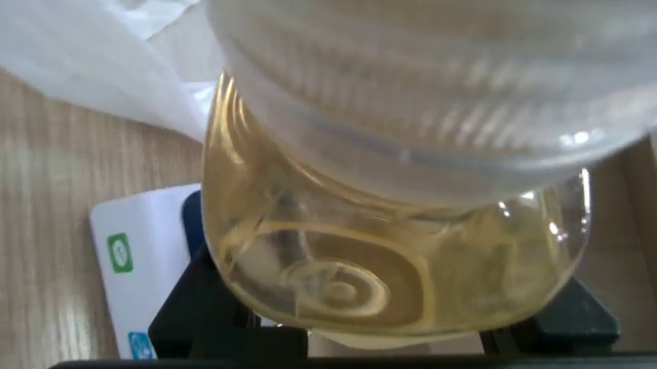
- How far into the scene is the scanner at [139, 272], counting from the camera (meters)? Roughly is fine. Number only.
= 0.14
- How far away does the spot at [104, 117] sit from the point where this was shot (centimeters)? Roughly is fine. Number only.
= 17
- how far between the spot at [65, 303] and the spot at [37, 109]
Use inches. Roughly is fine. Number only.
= 4
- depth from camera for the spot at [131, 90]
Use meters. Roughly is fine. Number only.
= 0.16
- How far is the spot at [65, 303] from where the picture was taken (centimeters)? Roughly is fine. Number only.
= 15
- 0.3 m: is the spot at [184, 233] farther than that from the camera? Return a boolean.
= false
